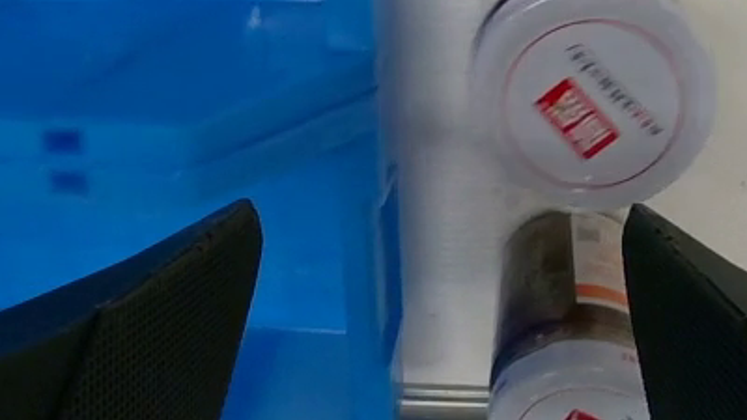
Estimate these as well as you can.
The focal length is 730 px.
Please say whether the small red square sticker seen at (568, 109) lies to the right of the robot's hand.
Yes
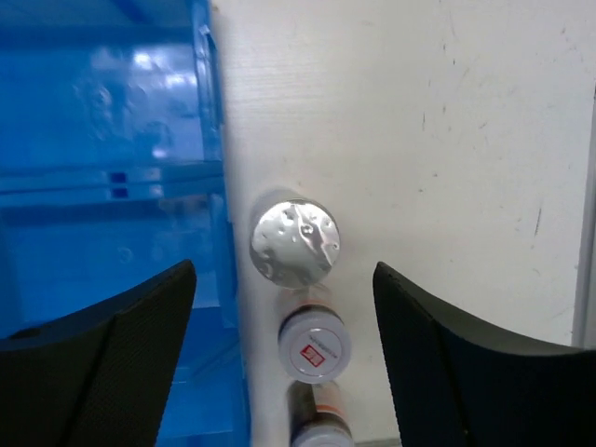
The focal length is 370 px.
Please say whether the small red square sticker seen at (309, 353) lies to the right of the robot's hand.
Yes
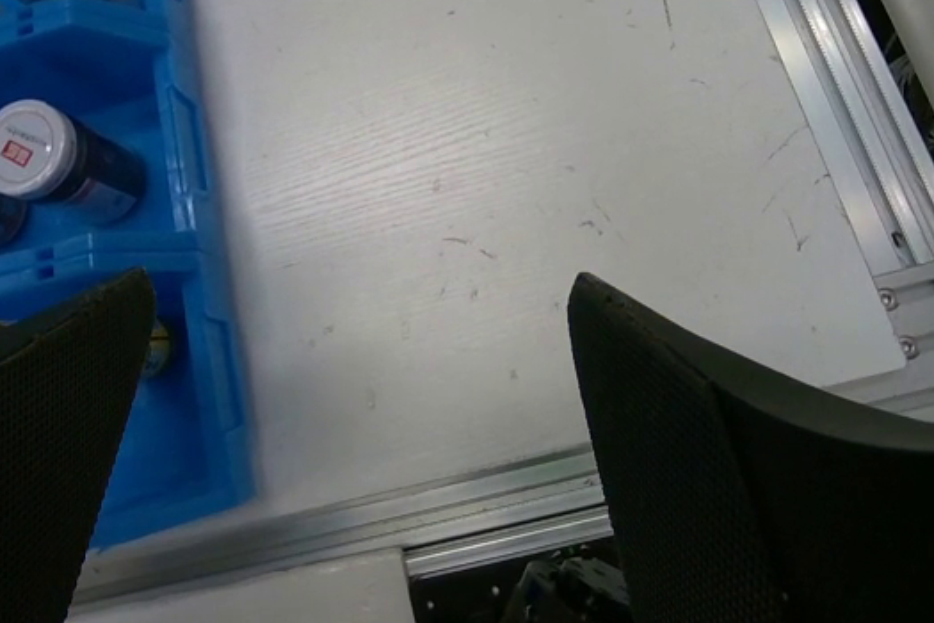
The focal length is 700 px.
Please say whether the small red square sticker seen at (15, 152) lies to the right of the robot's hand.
No
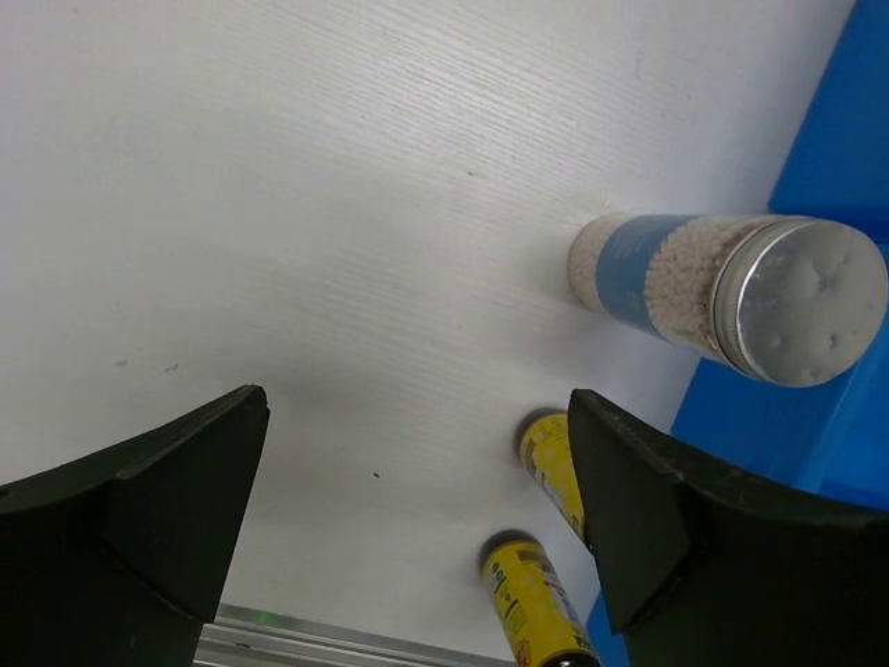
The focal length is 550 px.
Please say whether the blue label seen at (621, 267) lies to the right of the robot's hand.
Yes
